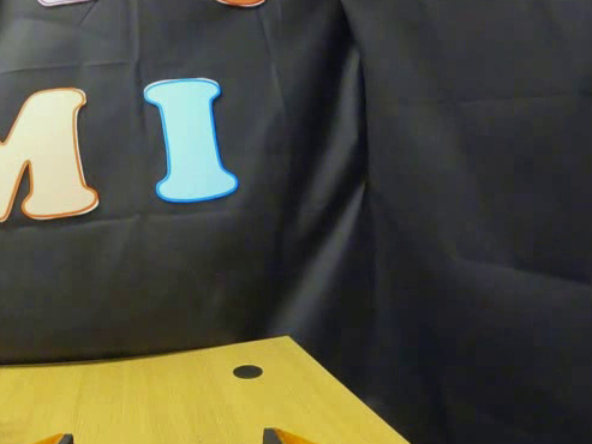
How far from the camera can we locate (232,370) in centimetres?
69.5

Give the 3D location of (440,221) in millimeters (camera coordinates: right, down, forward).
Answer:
(328, -11, 823)

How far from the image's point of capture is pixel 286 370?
711 millimetres

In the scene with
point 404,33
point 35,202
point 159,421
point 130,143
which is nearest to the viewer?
point 159,421

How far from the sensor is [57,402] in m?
0.49

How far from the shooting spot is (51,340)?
0.63m

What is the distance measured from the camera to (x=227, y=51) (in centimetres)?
84.3

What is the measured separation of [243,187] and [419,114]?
18.26 inches

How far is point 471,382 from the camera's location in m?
0.73

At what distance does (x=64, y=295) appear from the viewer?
648 mm

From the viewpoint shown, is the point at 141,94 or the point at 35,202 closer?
the point at 35,202

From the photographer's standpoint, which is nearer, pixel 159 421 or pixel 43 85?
pixel 159 421

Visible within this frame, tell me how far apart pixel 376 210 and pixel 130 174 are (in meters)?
0.60

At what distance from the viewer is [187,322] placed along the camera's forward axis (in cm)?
77.4

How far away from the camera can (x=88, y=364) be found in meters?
0.66

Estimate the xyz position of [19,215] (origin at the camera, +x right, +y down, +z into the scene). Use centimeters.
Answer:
(-53.0, -3.1, 60.8)

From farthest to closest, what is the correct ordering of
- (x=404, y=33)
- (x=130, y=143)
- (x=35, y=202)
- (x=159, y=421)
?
1. (x=404, y=33)
2. (x=130, y=143)
3. (x=35, y=202)
4. (x=159, y=421)

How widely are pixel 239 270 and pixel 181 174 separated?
0.27m

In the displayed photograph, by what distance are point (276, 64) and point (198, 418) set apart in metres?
0.89

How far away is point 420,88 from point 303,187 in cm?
40.7

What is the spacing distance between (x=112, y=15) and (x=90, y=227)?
1.950ft

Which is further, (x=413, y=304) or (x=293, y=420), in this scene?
(x=413, y=304)

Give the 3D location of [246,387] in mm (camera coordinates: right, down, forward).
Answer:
(-75, 337, 634)
